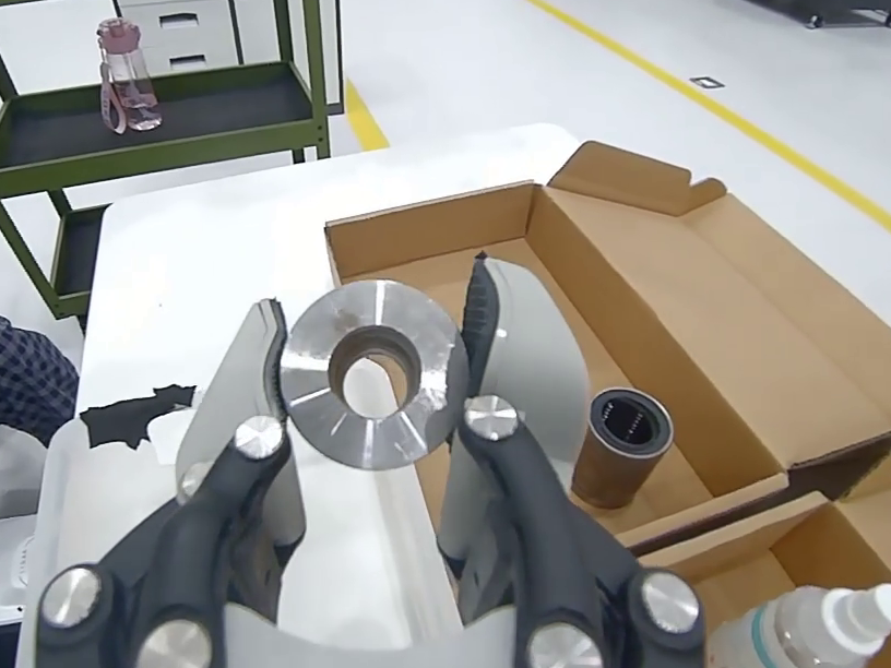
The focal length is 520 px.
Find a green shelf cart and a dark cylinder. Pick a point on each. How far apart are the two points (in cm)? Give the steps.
Green shelf cart: at (49, 142), depth ≈ 107.4 cm
Dark cylinder: at (627, 426), depth ≈ 33.6 cm
Difference across the image ≈ 95.7 cm
Depth difference = 107.4 − 33.6 = 73.8 cm
Distance = √(difference across the image² + depth difference²) = √(95.7² + 73.8²) = 120.9 cm
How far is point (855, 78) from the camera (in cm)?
234.9
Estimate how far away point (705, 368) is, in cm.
34.7
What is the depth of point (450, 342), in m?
0.111
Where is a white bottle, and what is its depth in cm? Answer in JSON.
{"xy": [811, 637], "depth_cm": 20.0}
